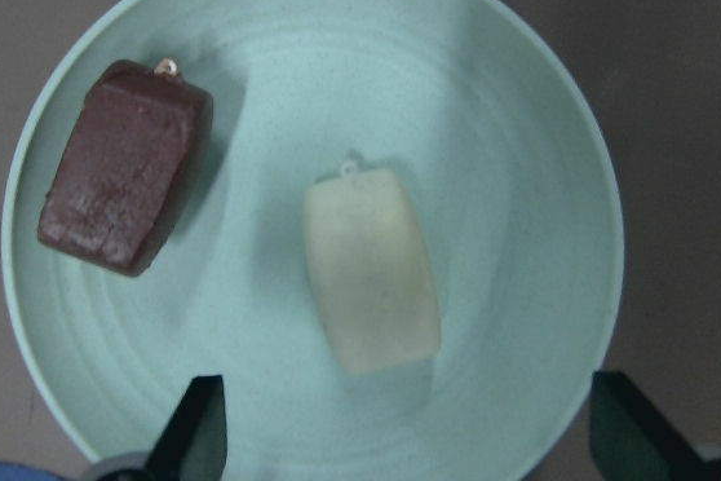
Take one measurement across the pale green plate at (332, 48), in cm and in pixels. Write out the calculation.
True span ≈ 19.4 cm
Edges: (4, 210), (619, 210)
Apparent span = 619 − 4 = 615 px
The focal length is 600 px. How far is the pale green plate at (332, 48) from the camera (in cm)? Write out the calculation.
Depth = focal length × true span ÷ apparent span = 600 × 19.4 ÷ 615 = 18.9 cm
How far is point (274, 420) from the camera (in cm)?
21.7
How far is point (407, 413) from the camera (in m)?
0.216
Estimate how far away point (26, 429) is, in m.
0.221
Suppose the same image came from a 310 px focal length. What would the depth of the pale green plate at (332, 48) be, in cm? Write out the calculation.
Depth = focal length × true span ÷ apparent span = 310 × 19.4 ÷ 615 = 9.8 cm
